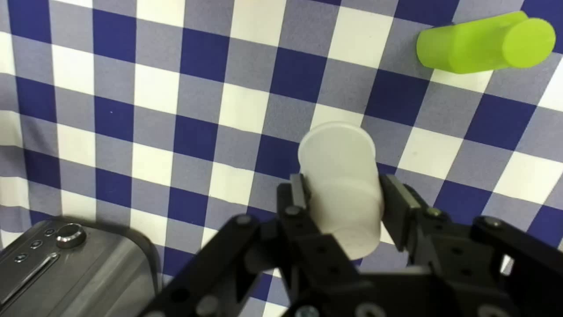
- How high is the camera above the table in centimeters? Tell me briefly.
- The lens's height over the table is 29 centimeters.
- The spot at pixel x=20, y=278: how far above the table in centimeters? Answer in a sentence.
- Relative to the table, the height of the spot at pixel x=20, y=278 is 10 centimeters.
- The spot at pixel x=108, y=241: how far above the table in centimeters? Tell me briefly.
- The spot at pixel x=108, y=241 is 3 centimeters above the table.
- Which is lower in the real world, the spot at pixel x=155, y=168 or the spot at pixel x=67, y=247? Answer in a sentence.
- Of the spot at pixel x=155, y=168 and the spot at pixel x=67, y=247, the spot at pixel x=155, y=168 is lower.
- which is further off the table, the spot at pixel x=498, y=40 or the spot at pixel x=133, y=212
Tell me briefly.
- The one that's higher is the spot at pixel x=498, y=40.
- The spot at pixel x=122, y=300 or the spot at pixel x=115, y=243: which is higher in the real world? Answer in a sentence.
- Of the spot at pixel x=122, y=300 and the spot at pixel x=115, y=243, the spot at pixel x=122, y=300 is higher.
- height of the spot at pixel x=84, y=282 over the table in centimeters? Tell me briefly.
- The spot at pixel x=84, y=282 is 8 centimeters above the table.
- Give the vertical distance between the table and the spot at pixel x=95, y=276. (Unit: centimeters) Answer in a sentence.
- Measured up from the table, the spot at pixel x=95, y=276 is at 7 centimeters.
